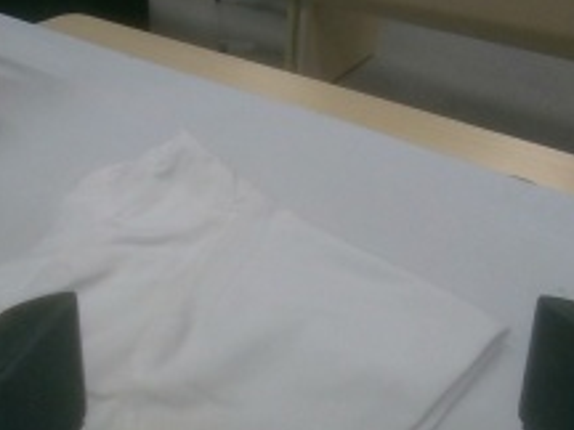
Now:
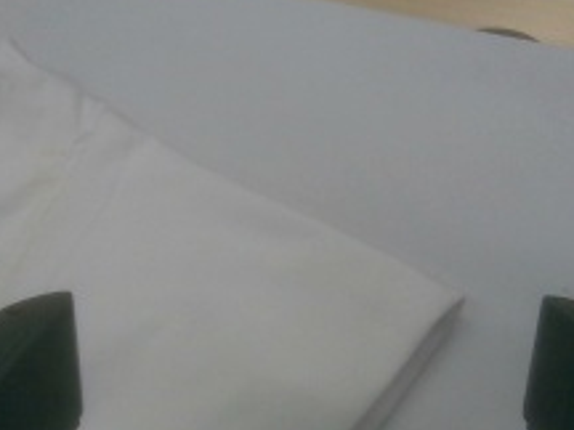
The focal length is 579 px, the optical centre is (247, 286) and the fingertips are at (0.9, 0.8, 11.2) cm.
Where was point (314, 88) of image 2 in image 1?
[395, 193]
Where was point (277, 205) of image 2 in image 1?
[375, 260]
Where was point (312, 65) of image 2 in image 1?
[392, 178]
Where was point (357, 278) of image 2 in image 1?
[434, 310]
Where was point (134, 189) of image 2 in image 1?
[278, 239]
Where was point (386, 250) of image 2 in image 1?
[453, 296]
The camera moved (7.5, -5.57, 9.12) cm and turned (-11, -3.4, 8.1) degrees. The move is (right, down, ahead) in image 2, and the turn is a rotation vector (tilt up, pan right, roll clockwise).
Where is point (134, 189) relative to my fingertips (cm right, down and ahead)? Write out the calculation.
Match in image 1: (278, 239)
Lens distortion: small
Without the rotation = (278, 239) rotated by (11, 3.4, -8.1) degrees = (299, 117)
Parallax in x = 299 - 134 = 165 px
Pixels from centre = 299 - 247 = 52 px
Depth = (focal length * move right - pixels from centre * move ahead) / parallax = (579 * 7.5 - 52 * 9.12) / 165 = (4342.5 - 474.24) / 165 = 3868.26 / 165 = 23.4 cm
Right of the camera = (x - centre x) * depth / focal length = (134 - 247) * 23.4 / 579 = -4.6 cm
Down from the camera = (y - centre y) * depth / focal length = (189 - 286) * 23.4 / 579 = -3.9 cm
From the fingertips = (right, down, depth) - fingertips = (-4.6, -3.9, 23.4) - (0.9, 0.8, 11.2) = (-5.5, -4.7, 12.2) cm
Would the fingertips close on that exact spot? no
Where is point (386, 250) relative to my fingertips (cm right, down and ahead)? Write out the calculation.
Match in image 1: (453, 296)
Lens distortion: small
Without the rotation = (453, 296) rotated by (11, 3.4, -8.1) degrees = (489, 150)
Parallax in x = 489 - 386 = 103 px
Pixels from centre = 489 - 247 = 242 px
Depth = (focal length * move right - pixels from centre * move ahead) / parallax = (579 * 7.5 - 242 * 9.12) / 103 = (4342.5 - 2207.04) / 103 = 2135.46 / 103 = 20.7 cm
Right of the camera = (x - centre x) * depth / focal length = (386 - 247) * 20.7 / 579 = 5.0 cm
Down from the camera = (y - centre y) * depth / focal length = (250 - 286) * 20.7 / 579 = -1.3 cm
From the fingertips = (right, down, depth) - fingertips = (5.0, -1.3, 20.7) - (0.9, 0.8, 11.2) = (4.1, -2.1, 9.5) cm
Would the fingertips close on that exact spot? no
